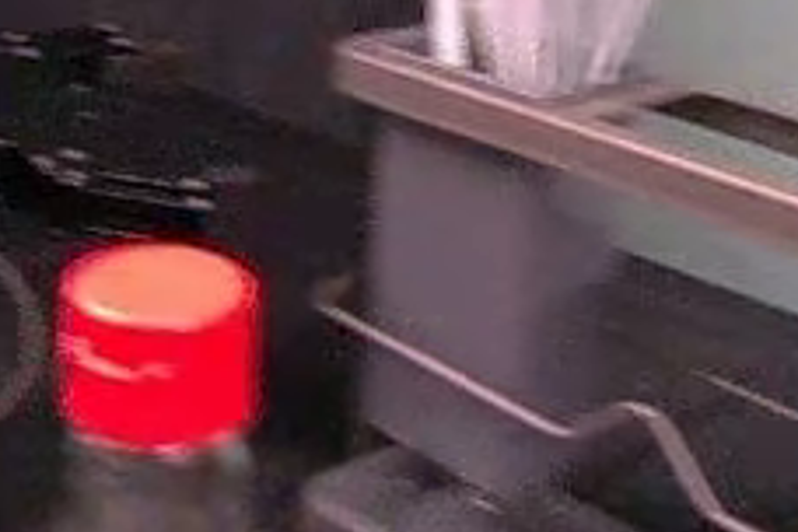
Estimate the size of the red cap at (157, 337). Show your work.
True size ≈ 3.4 cm
Endpoints: (157, 243), (157, 446)
Size in pixels = 446 - 243 = 203 px
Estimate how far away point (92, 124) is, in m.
0.475
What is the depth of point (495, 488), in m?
0.388
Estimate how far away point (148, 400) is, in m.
0.207
